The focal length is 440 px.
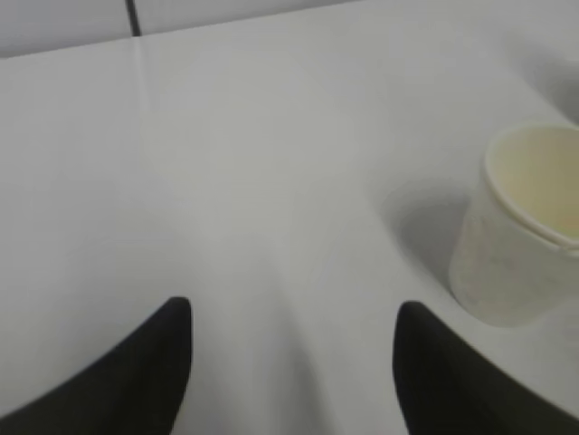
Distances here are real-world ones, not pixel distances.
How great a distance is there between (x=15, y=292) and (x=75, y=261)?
33 mm

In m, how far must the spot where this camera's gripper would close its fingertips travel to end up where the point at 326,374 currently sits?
0.113

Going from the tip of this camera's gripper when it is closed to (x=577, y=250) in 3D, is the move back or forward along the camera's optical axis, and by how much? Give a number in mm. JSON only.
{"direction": "forward", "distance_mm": 48}

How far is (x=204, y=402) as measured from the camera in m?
0.210

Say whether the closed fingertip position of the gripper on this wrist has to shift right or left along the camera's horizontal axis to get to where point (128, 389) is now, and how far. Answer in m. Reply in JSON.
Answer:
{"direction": "left", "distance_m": 0.030}

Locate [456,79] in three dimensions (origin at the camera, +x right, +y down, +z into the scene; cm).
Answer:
(14.7, -10.8, 39.4)

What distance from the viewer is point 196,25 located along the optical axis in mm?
483

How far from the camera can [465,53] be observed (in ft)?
1.385

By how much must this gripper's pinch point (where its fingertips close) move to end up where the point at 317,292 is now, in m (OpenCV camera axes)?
(0.013, 0.019, 0.130)

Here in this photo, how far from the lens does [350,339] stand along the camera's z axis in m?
0.231

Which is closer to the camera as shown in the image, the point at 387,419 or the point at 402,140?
the point at 387,419

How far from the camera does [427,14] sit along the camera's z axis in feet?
1.557

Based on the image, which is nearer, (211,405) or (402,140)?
(211,405)

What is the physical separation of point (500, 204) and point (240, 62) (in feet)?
0.978

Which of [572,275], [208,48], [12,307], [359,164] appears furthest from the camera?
[208,48]

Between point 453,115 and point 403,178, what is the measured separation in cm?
8.8

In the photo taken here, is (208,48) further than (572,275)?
Yes

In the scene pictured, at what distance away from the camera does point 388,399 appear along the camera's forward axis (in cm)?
21.1

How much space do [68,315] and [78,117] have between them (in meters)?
0.181

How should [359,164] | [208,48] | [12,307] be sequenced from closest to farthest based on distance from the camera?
[12,307] → [359,164] → [208,48]

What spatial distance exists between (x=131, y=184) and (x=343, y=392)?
0.194m

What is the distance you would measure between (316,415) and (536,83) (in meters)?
0.334

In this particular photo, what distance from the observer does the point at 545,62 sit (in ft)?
1.328

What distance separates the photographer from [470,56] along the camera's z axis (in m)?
0.418

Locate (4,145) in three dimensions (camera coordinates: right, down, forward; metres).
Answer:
(-0.212, -0.042, 0.333)

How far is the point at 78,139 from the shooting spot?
1.113 feet

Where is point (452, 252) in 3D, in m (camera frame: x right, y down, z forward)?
(0.098, 0.030, 0.267)
